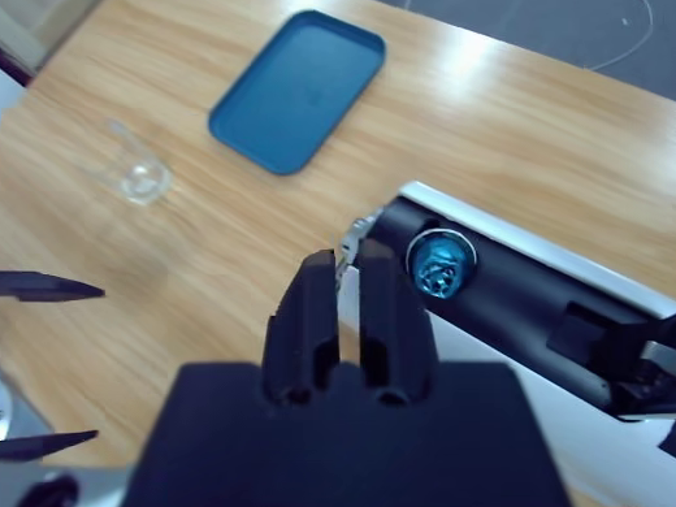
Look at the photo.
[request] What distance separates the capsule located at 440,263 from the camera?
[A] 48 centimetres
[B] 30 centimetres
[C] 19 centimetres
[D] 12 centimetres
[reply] C
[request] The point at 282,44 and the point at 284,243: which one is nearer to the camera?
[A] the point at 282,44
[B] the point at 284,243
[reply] B
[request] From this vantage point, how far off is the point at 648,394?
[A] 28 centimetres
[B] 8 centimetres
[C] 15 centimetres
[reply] C
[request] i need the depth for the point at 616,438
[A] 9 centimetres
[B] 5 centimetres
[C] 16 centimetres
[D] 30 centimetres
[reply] C
